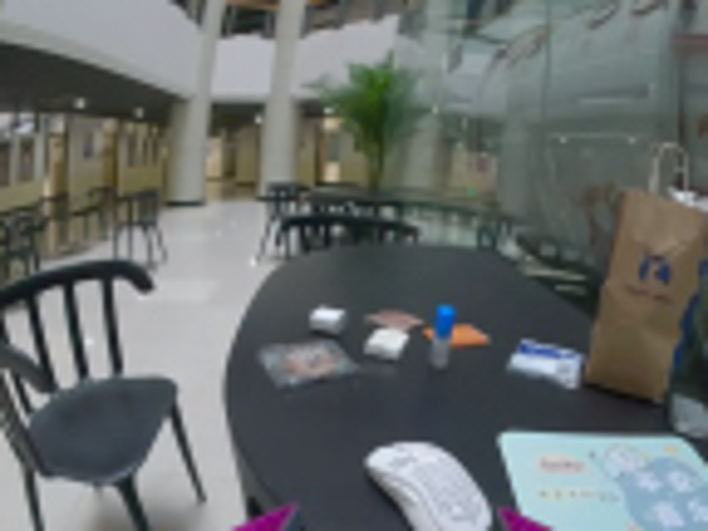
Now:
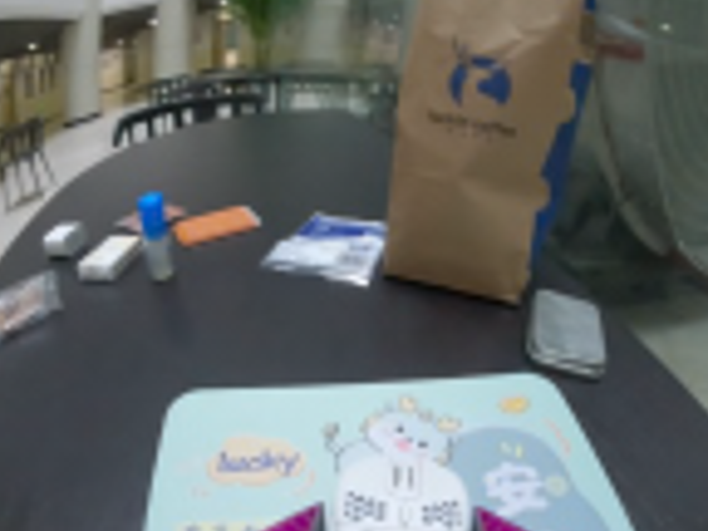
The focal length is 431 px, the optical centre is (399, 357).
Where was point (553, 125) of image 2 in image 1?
[687, 296]
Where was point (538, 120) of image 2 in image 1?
[685, 297]
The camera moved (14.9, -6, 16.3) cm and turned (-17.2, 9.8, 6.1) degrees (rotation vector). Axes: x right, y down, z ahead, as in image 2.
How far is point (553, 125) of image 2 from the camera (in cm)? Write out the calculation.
In image 1: (687, 296)
Lens distortion: too large to triangulate
Estimated depth ≈ 27.2 cm
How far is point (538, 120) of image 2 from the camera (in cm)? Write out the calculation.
In image 1: (685, 297)
Lens distortion: too large to triangulate
Estimated depth ≈ 26.9 cm
